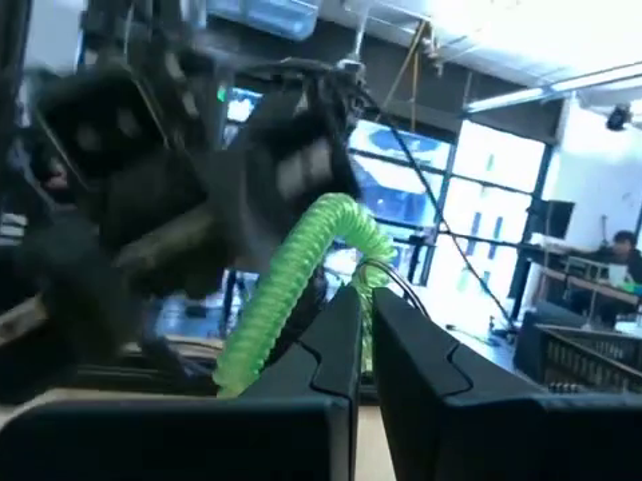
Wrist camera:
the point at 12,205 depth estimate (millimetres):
458
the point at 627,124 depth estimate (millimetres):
4291
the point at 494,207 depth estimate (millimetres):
4770
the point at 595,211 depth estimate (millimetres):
4278
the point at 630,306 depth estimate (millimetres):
3163
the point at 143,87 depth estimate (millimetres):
192
